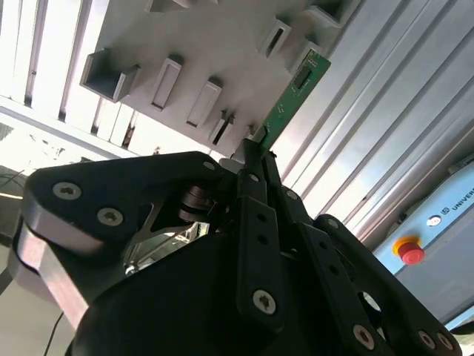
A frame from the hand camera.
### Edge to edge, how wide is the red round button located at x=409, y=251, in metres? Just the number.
0.031

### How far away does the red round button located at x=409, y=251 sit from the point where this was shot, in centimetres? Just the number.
36.8

